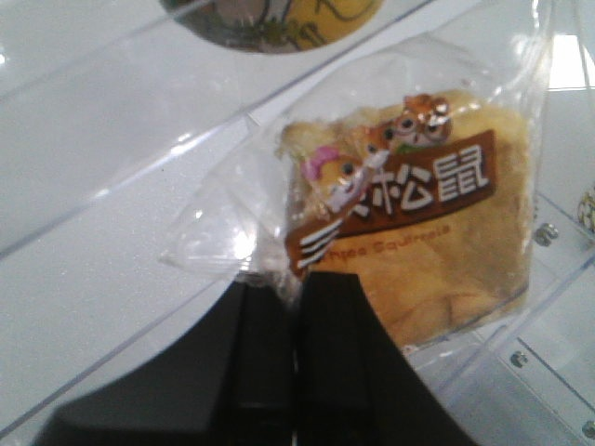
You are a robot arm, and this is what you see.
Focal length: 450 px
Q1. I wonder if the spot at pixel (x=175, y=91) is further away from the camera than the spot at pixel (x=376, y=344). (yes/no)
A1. Yes

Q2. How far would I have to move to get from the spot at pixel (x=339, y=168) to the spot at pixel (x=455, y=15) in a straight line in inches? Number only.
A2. 13.8

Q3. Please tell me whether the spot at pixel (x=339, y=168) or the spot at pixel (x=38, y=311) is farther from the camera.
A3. spot at pixel (x=38, y=311)

